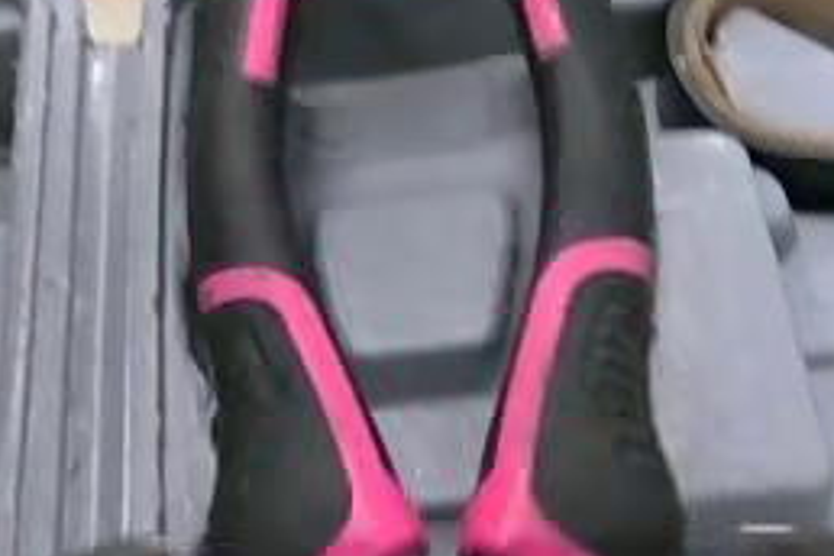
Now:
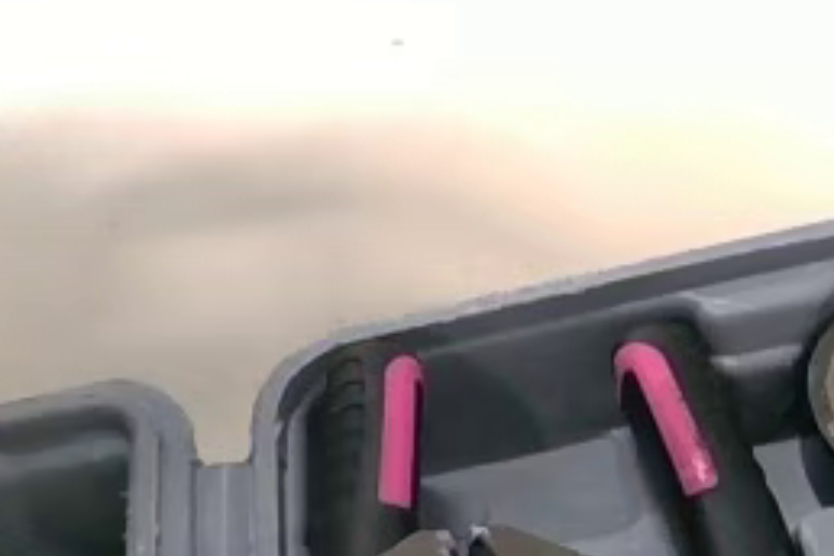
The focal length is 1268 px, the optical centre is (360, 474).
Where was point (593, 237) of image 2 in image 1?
out of view
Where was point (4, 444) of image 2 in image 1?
out of view
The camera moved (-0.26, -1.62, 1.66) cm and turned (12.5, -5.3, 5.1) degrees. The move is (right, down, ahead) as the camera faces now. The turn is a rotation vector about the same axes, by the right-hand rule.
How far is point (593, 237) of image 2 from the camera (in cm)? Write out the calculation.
Match in image 1: out of view, so can't triangulate
Estimated depth: about 20.9 cm
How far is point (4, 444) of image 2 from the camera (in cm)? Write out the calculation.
Match in image 1: out of view, so can't triangulate
Estimated depth: about 17.8 cm
